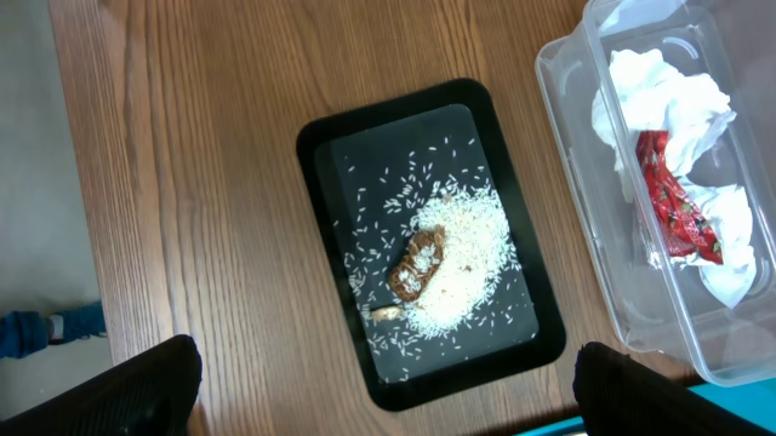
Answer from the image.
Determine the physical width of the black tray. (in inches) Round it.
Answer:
About 8 inches.
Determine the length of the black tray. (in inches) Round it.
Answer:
About 11 inches.
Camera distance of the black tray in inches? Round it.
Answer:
About 16 inches.
